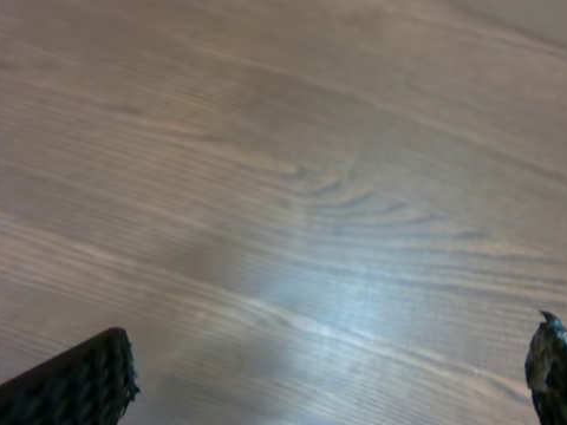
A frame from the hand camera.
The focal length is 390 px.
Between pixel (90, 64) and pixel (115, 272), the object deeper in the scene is pixel (90, 64).
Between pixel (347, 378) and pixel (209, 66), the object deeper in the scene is pixel (209, 66).
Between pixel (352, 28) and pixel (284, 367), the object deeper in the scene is pixel (352, 28).
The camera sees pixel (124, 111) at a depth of 34.6cm.
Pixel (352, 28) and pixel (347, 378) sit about 33.7cm from each other.
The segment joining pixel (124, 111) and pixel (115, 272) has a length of 13.9cm.
